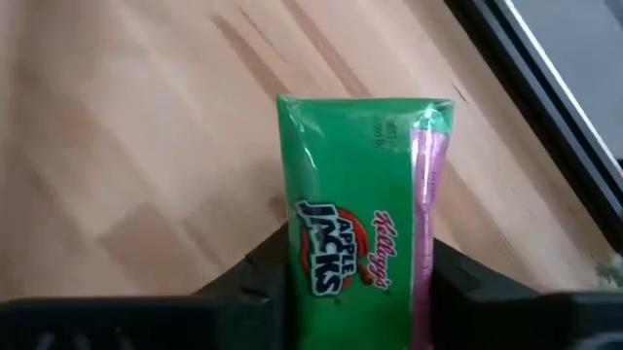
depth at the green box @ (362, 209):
0.069 m
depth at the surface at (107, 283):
0.188 m
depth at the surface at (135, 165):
0.192 m
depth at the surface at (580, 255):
0.235 m
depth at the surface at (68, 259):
0.185 m
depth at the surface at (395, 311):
0.070 m
